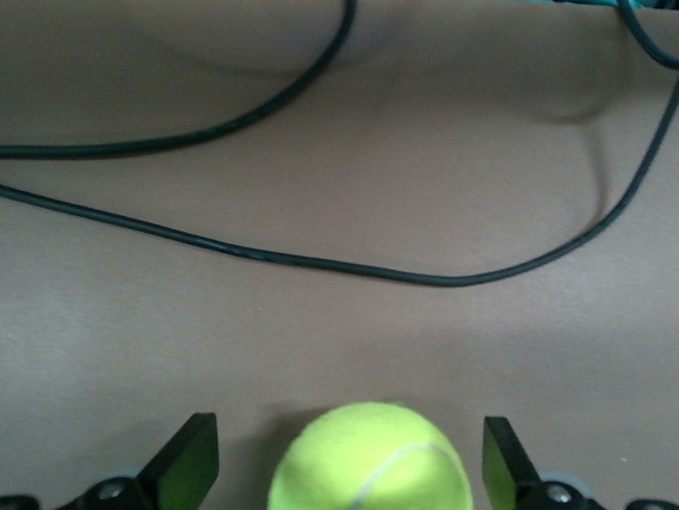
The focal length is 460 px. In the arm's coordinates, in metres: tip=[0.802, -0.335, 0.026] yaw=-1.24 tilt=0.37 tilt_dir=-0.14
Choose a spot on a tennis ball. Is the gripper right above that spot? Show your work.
Tennis ball: pixel (371, 477)
Spot straight below the gripper: (354, 428)
Gap right in the image ~ 0.002 m
Gap up in the image ~ -0.011 m
Image right, in the arm's axes = (cos(yaw), sin(yaw)) = (cos(-1.24), sin(-1.24)) = (0.325, -0.946)
Image up, in the arm's axes = (-sin(yaw), cos(yaw)) = (0.946, 0.325)
Move = gap right * image right + gap up * image up = 0.002 * (0.325, -0.946) + (-0.011) * (0.946, 0.325) = (-0.010, -0.005) m
Goal = tip + move = (0.802, -0.335) + (-0.010, -0.005) = (0.792, -0.340) m
Distance to move = sqrt((-0.010)**2 + (-0.005)**2) = 0.011 m
Lined up (within 0.02 m)? 0.011 < 0.02, so yes
